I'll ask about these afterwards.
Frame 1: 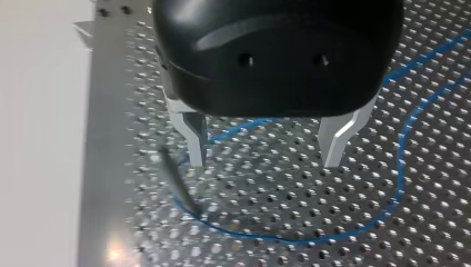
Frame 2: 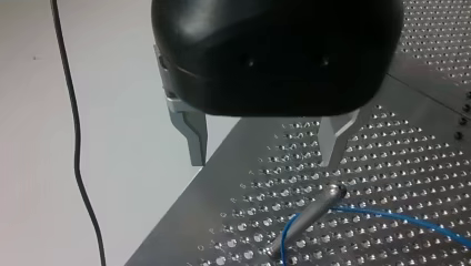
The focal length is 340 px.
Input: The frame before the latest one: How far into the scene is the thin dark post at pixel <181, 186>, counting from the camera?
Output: About 252 mm.
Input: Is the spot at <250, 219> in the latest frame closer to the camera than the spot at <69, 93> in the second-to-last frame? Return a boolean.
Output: True
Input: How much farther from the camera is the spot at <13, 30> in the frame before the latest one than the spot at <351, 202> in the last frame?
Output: 80 mm.
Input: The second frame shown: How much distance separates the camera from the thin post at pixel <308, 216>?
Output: About 246 mm.
